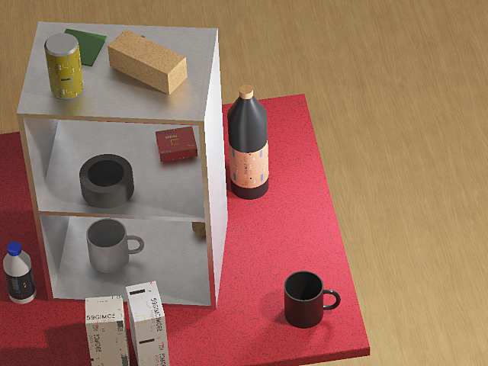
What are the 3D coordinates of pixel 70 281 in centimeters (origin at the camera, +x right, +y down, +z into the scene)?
(-38.1, 21.7, 403.5)

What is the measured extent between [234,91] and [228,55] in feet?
0.51

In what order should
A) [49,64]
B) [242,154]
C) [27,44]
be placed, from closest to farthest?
[49,64], [242,154], [27,44]

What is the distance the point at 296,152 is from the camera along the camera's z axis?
4.30 meters

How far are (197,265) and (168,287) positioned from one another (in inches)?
3.35

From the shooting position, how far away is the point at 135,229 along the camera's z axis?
13.561ft

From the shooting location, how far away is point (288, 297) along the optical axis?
3.89 m

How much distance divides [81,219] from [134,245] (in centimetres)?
14.8

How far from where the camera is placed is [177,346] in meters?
3.92

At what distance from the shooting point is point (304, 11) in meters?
5.68

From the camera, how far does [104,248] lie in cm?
398.9

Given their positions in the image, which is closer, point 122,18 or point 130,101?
point 130,101

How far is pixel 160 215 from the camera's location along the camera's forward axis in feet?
12.39

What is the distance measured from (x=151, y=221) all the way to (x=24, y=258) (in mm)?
347

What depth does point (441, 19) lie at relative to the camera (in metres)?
5.64

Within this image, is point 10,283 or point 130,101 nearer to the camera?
point 130,101

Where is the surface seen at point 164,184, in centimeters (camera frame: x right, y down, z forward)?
(-16.6, 0.4, 383.4)
